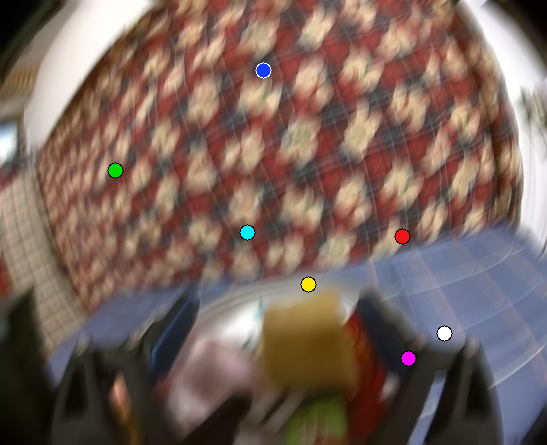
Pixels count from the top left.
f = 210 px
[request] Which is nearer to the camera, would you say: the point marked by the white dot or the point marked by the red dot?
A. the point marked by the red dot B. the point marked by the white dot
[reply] B
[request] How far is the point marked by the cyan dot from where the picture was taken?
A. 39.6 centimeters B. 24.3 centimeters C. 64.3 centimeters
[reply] A
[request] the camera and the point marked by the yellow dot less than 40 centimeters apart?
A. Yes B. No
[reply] A
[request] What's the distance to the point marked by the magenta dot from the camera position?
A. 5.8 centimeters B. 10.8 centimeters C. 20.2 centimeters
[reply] A
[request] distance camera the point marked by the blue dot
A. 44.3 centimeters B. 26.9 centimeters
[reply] B
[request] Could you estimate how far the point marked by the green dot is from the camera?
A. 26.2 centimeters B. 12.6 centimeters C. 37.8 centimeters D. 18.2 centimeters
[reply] C
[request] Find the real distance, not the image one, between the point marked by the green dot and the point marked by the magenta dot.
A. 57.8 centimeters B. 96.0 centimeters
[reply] A
